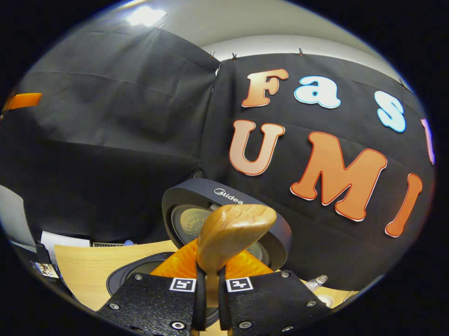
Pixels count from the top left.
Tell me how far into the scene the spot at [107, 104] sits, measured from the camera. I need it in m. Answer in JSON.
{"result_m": 0.512}
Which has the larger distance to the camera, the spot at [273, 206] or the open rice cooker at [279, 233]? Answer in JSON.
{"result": "spot at [273, 206]"}
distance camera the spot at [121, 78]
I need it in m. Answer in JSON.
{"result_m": 0.504}
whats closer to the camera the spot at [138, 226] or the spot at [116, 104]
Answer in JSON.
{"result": "spot at [116, 104]"}
